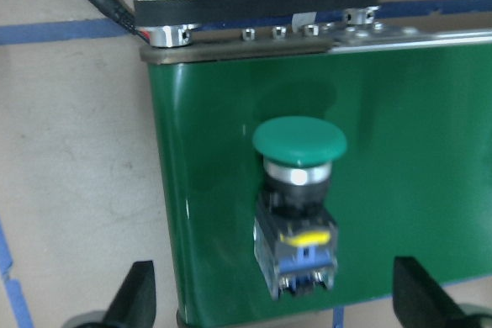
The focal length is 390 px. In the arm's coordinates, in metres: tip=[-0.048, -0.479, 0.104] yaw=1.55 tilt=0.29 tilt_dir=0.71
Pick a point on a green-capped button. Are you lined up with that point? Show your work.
Green-capped button: at (302, 142)
Where the gripper would land: (255, 231)
Error right in the picture ≈ 0.020 m
Error up in the picture ≈ 0.045 m
Picture right, in the arm's axes = (cos(yaw), sin(yaw)) = (cos(1.55), sin(1.55)) = (0.021, 1.000)
Picture up, in the arm's axes = (-sin(yaw), cos(yaw)) = (-1.000, 0.021)
Move = error right × picture right + error up × picture up = 0.020 × (0.021, 1.000) + 0.045 × (-1.000, 0.021) = (-0.045, 0.021) m
Target = tip + move = (-0.048, -0.479) + (-0.045, 0.021) = (-0.093, -0.458) m
Distance to move = √((-0.045)² + 0.021²) = 0.050 m
Lined up (within 0.02 m)? 0.050 ≥ 0.02, so no
